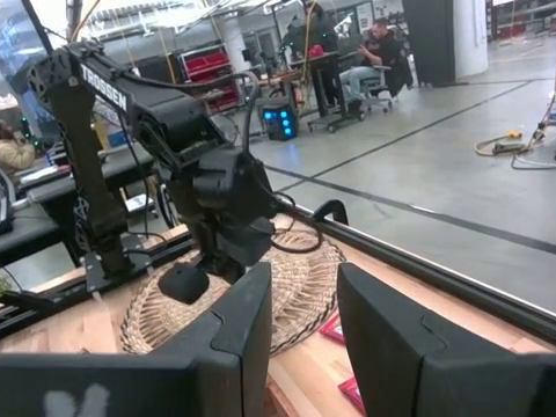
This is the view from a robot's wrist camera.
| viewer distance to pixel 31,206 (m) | 1.219 |
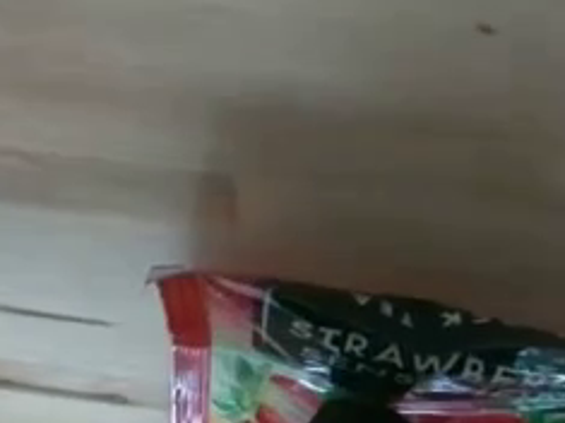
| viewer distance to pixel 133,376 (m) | 0.116 |
